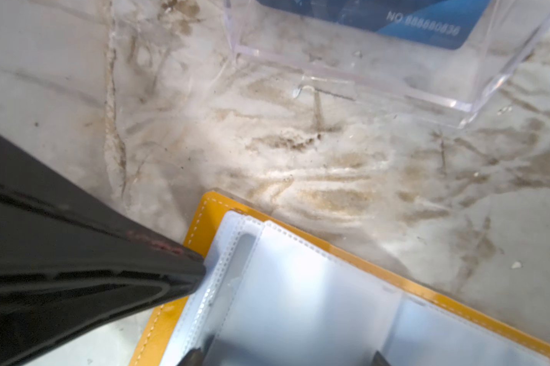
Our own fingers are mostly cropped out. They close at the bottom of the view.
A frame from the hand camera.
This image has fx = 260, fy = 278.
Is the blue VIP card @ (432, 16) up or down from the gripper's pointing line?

Up.

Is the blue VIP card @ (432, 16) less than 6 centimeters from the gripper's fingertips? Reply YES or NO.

NO.

